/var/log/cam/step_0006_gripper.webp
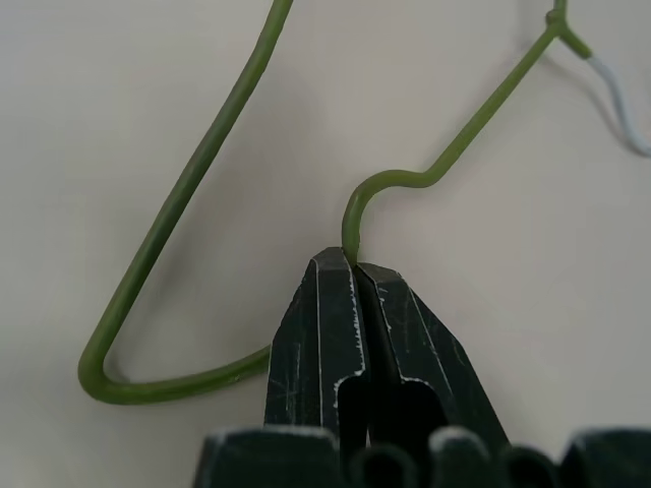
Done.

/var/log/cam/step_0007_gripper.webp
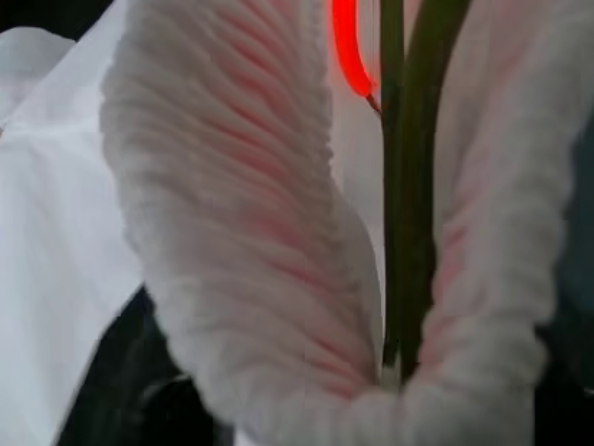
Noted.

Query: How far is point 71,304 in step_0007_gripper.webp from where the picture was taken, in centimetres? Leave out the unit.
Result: 24.7
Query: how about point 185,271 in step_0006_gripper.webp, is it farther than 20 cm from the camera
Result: No
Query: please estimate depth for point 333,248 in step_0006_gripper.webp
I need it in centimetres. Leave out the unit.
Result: 10.5
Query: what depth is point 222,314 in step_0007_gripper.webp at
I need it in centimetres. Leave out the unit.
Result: 7.4
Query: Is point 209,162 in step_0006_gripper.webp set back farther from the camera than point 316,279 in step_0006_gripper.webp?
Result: Yes
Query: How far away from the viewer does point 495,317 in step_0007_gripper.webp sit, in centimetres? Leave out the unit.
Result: 7.3
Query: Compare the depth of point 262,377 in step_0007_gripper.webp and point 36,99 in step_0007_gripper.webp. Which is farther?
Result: point 36,99 in step_0007_gripper.webp
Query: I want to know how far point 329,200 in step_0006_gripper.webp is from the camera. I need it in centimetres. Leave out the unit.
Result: 11.1
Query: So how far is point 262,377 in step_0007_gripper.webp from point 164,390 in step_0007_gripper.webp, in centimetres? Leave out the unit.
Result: 1.2
